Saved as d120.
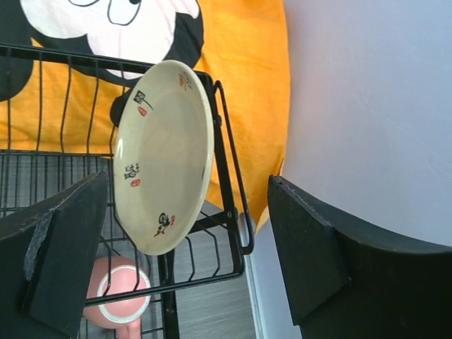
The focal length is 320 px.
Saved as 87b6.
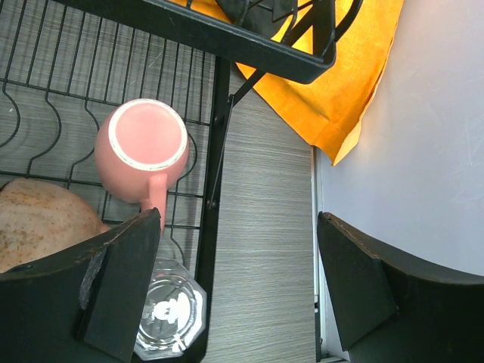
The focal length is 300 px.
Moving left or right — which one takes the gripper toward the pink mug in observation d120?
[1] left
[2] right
1
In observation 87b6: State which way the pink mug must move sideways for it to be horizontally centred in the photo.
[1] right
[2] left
1
